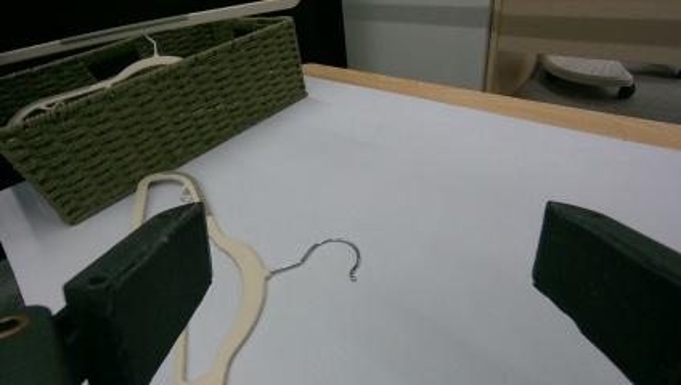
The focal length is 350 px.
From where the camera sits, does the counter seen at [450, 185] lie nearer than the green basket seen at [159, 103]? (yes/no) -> yes
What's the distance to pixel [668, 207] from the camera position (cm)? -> Approximately 28.1 cm.
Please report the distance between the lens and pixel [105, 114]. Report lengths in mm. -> The camera is 372 mm from pixel [105, 114].
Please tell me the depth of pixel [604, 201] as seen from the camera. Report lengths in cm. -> The camera is 29.7 cm from pixel [604, 201].
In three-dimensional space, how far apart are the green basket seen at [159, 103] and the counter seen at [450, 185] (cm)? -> About 34.2 cm, straight-line.
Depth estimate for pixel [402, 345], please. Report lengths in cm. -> The camera is 22.8 cm from pixel [402, 345].
